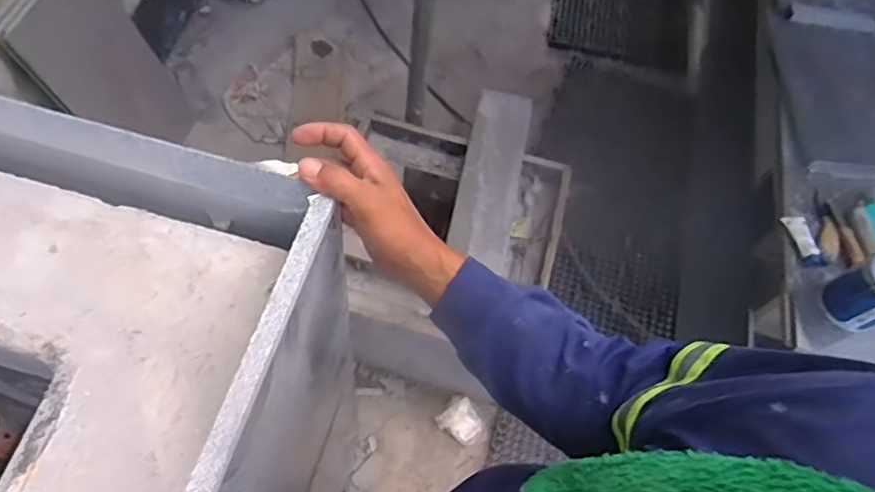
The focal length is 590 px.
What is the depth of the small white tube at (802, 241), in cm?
112.8
